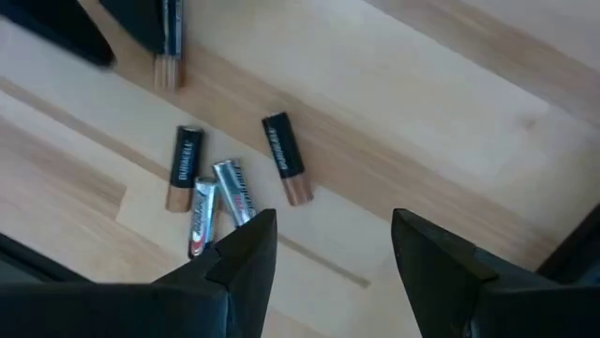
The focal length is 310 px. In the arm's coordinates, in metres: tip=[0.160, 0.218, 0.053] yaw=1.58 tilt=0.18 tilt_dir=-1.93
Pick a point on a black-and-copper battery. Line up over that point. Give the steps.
Black-and-copper battery: at (276, 123)
Where the gripper would land: (342, 174)
Error right in the picture ≈ -0.034 m
Error up in the picture ≈ 0.028 m
Picture right, in the arm's axes = (cos(yaw), sin(yaw)) = (cos(1.58), sin(1.58)) = (-0.009, 1.000)
Picture up, in the arm's axes = (-sin(yaw), cos(yaw)) = (-1.000, -0.009)
Move = error right × picture right + error up × picture up = -0.034 × (-0.009, 1.000) + 0.028 × (-1.000, -0.009) = (-0.028, -0.034) m
Target = tip + move = (0.160, 0.218) + (-0.028, -0.034) = (0.132, 0.184) m
Length of the move = √((-0.028)² + (-0.034)²) = 0.044 m
Already lined up (within 0.02 m)? 0.044 ≥ 0.02, so no
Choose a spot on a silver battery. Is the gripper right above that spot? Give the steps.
Silver battery: at (228, 168)
Where the gripper would land: (342, 174)
Error right in the picture ≈ -0.060 m
Error up in the picture ≈ 0.004 m
Picture right, in the arm's axes = (cos(yaw), sin(yaw)) = (cos(1.58), sin(1.58)) = (-0.009, 1.000)
Picture up, in the arm's axes = (-sin(yaw), cos(yaw)) = (-1.000, -0.009)
Move = error right × picture right + error up × picture up = -0.060 × (-0.009, 1.000) + 0.004 × (-1.000, -0.009) = (-0.003, -0.060) m
Target = tip + move = (0.160, 0.218) + (-0.003, -0.060) = (0.157, 0.158) m
Length of the move = √((-0.003)² + (-0.060)²) = 0.060 m
Lined up (within 0.02 m)? 0.060 ≥ 0.02, so no
